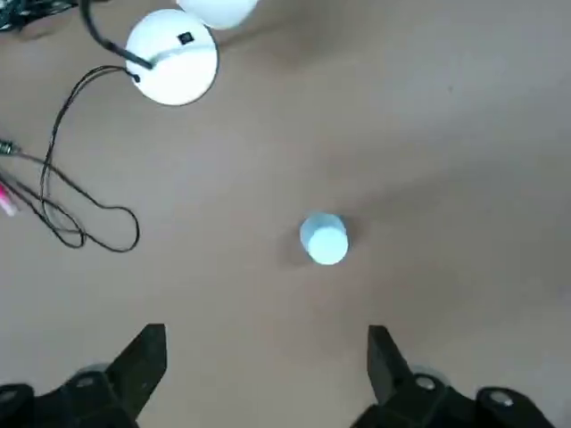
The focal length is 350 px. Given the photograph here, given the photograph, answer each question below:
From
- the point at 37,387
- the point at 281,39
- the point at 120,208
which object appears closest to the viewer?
the point at 281,39

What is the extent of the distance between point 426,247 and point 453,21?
0.36 metres

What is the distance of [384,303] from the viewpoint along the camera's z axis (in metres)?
0.60

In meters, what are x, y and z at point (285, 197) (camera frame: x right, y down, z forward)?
(-0.002, -0.035, 0.571)

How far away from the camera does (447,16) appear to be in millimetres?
527

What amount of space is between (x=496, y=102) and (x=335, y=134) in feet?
0.85

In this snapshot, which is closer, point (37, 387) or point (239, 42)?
point (239, 42)

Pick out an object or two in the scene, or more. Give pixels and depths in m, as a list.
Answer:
- blue IKEA cup (325, 239): 0.497 m

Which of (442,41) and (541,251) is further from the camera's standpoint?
(541,251)

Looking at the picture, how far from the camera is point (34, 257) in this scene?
587 millimetres

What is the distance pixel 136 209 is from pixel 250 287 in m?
0.23

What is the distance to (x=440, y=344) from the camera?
613 millimetres

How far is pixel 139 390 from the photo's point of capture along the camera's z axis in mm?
118

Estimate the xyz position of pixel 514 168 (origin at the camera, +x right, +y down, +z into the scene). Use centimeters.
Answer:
(37.4, -8.2, 56.4)

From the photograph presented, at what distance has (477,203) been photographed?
1.880 feet

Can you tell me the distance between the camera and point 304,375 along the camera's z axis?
62.3 centimetres

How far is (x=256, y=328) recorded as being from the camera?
0.61 m

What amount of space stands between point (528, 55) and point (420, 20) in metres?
0.18
